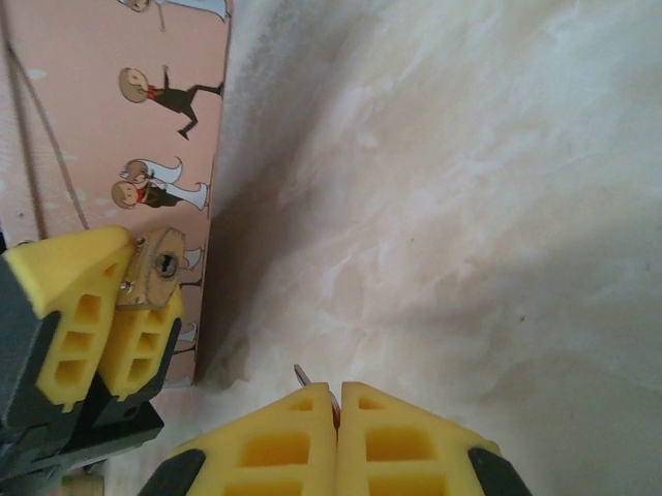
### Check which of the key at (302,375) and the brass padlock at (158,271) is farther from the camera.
The key.

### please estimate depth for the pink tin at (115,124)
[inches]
6.2 inches.

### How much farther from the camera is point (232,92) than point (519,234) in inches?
12.8 inches.

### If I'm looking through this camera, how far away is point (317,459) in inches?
2.4 inches.

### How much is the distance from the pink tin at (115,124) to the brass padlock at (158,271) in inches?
2.4 inches.

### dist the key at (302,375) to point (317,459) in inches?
4.4 inches.

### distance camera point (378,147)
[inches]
6.8 inches.

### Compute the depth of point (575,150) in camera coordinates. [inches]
4.0 inches.

